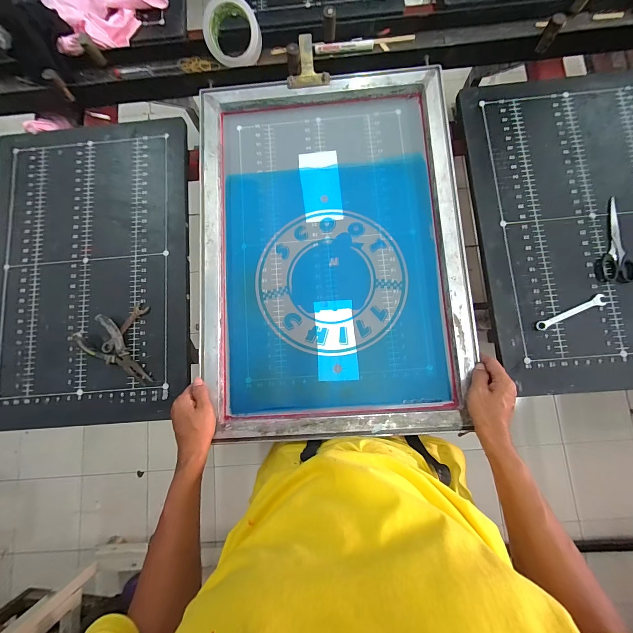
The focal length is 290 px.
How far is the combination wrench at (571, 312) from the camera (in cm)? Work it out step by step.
Edges: (534, 327), (606, 297)
Actual size across the line of sight ≈ 13.3 cm
Size in the image = √((606 − 534)² + (327 − 297)²) = 78 px
Distance = focal length × actual size ÷ size in the image = 290 × 13.3 ÷ 78 = 49.4 cm
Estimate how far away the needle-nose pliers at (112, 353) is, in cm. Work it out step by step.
Edges: (96, 315), (150, 383)
Actual size across the line of sight ≈ 15.4 cm
Size in the image = √((150 − 96)² + (383 − 315)²) = 87 px
Distance = focal length × actual size ÷ size in the image = 290 × 15.4 ÷ 87 = 51.3 cm
